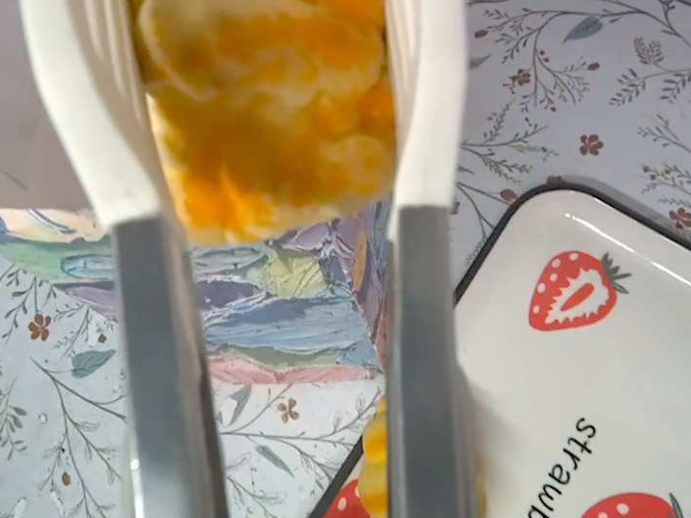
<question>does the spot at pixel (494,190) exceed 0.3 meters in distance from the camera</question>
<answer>yes</answer>
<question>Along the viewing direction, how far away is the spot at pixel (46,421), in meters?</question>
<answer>about 0.444 meters</answer>
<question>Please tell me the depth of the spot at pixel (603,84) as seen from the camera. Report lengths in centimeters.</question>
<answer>about 47.6 centimeters</answer>
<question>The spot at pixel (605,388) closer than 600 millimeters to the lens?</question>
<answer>yes</answer>
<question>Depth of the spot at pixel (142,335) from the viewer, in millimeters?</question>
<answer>about 72 millimeters</answer>
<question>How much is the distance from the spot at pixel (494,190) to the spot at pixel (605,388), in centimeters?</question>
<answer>about 14.1 centimeters</answer>
